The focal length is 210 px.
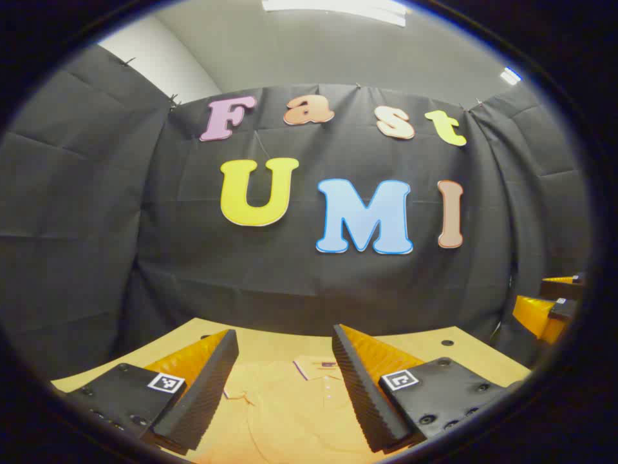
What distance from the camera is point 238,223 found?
2.727 ft

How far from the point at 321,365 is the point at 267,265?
47.0 cm

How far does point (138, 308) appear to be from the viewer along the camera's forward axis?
74.6 cm

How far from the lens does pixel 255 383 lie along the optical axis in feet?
1.198

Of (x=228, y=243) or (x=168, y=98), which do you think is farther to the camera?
(x=168, y=98)

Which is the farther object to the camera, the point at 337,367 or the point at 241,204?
the point at 241,204

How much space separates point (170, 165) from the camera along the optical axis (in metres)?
0.914

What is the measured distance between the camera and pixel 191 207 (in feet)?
2.811

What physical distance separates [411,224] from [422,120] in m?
0.671

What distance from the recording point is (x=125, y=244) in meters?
0.754

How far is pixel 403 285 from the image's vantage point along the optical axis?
0.726m

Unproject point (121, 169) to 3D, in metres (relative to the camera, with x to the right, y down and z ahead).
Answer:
(-0.996, -0.404, 0.718)

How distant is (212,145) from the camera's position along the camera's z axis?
923 mm

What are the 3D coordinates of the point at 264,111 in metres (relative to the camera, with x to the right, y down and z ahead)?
(-0.227, -0.777, 0.954)

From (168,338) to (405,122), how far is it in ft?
4.814

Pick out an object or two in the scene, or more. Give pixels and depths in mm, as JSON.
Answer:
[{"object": "pale wooden table", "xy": [419, 345], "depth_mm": 591}]

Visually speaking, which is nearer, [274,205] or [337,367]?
[337,367]

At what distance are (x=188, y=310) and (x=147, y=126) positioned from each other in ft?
4.329
